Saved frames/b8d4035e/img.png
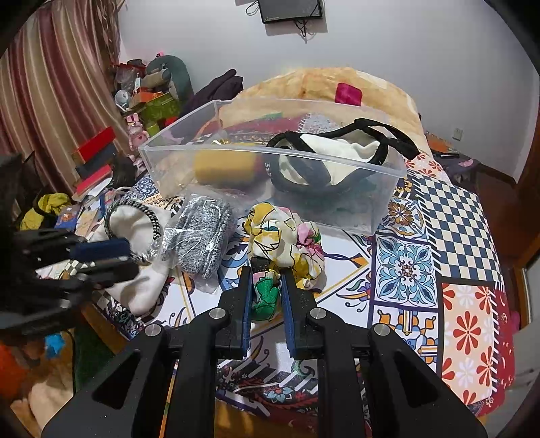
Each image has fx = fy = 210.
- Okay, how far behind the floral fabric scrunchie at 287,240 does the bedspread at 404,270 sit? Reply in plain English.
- About 30 millimeters.
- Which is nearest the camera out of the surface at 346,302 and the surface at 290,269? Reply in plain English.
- The surface at 290,269 is nearer.
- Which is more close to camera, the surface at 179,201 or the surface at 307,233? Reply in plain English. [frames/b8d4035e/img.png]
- The surface at 307,233 is nearer the lens.
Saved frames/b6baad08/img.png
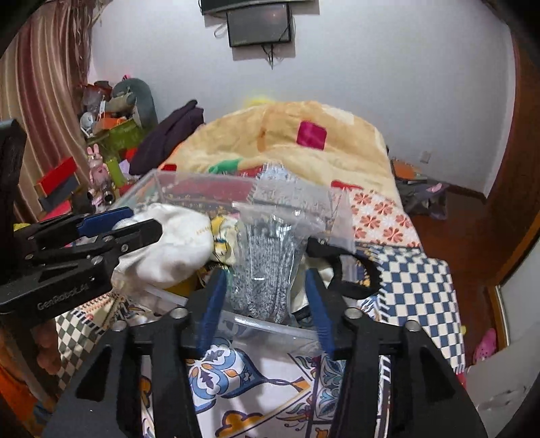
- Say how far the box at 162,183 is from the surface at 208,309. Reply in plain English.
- I'd say 239 millimeters.
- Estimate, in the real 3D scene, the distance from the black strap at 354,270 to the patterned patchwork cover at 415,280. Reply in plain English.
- Just about 147 millimeters.
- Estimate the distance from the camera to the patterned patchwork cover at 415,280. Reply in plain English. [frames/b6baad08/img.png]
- The camera is 205 millimeters from the patterned patchwork cover at 415,280.
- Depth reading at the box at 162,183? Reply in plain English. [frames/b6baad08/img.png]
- 266 millimeters from the camera.
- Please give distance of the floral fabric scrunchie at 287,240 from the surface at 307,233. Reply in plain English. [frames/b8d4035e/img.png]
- The distance is about 22 millimeters.
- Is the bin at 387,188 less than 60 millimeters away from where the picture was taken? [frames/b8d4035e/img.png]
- No.
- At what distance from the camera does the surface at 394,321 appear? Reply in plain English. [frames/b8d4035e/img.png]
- Depth: 119 millimeters.
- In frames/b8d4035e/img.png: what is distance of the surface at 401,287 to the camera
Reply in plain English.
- Close to 136 millimeters.
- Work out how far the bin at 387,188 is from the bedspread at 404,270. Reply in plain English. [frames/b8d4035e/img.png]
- Straight line: 75 millimeters.
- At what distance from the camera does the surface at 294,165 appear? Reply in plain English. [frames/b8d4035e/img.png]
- Roughly 148 millimeters.
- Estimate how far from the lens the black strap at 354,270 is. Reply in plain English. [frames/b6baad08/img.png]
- It's roughly 138 millimeters from the lens.
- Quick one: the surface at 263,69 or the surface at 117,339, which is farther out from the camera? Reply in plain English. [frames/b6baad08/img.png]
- The more distant is the surface at 263,69.
